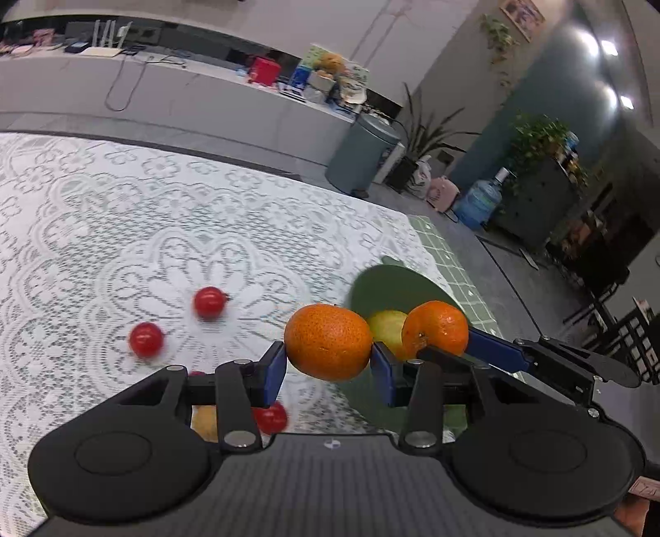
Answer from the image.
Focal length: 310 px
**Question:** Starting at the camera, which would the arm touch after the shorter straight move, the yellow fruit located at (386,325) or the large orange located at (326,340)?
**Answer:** the large orange

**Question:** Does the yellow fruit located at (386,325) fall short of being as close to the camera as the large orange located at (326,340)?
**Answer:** yes

